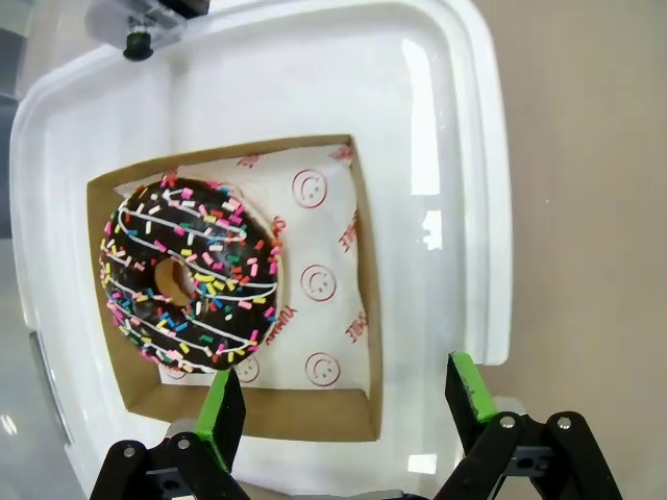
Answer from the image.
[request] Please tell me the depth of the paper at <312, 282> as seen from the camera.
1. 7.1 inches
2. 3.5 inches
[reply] 1.
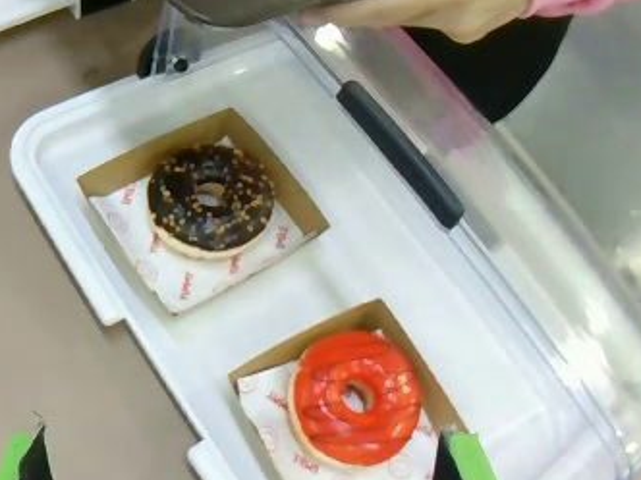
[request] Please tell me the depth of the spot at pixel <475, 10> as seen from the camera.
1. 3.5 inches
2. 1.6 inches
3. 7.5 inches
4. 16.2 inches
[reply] 4.
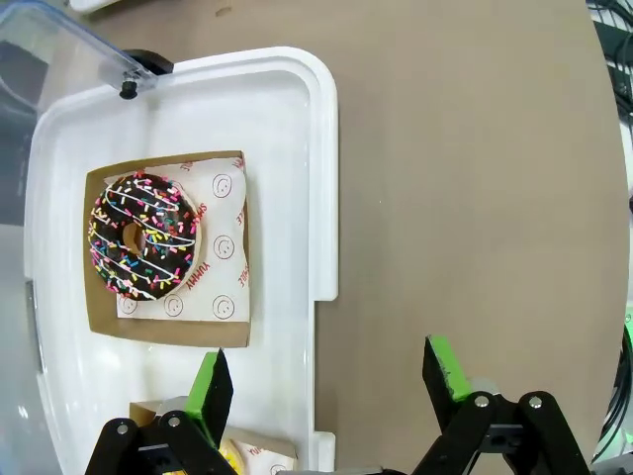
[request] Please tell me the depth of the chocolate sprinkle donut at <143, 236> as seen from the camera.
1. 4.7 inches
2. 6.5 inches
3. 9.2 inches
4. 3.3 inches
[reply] 3.
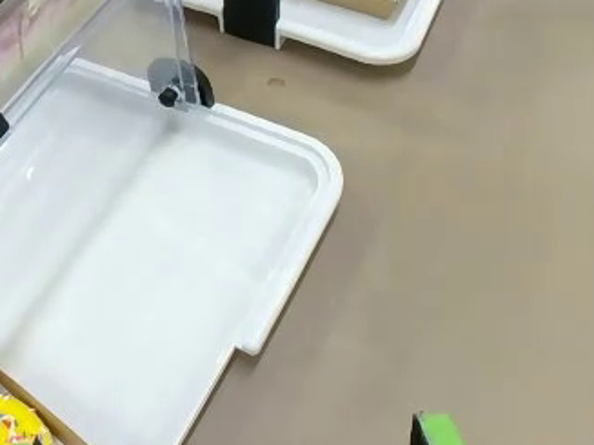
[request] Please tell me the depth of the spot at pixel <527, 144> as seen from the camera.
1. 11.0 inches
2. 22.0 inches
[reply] 2.
